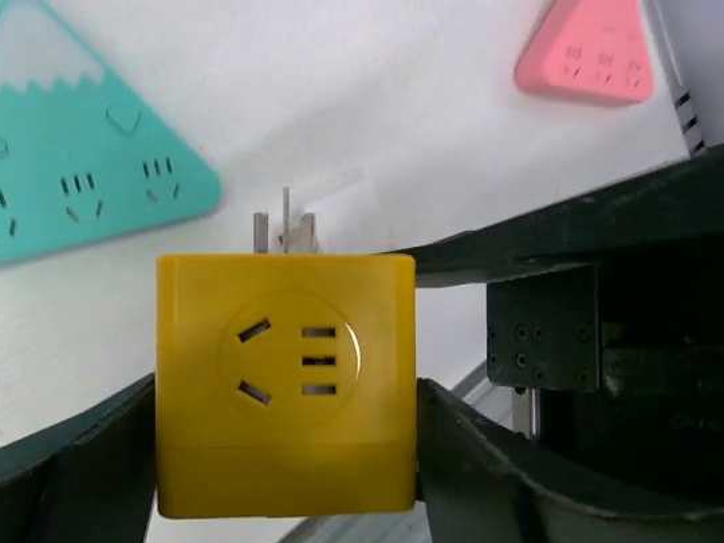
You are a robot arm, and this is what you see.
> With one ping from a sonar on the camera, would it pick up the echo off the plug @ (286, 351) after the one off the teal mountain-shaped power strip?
no
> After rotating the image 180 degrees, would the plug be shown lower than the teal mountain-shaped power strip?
no
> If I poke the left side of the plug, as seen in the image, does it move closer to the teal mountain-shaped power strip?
no
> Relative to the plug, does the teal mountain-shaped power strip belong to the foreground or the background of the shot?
the background
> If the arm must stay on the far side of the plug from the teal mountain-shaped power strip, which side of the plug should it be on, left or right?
right
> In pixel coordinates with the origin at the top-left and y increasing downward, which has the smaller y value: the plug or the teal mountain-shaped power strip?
the teal mountain-shaped power strip
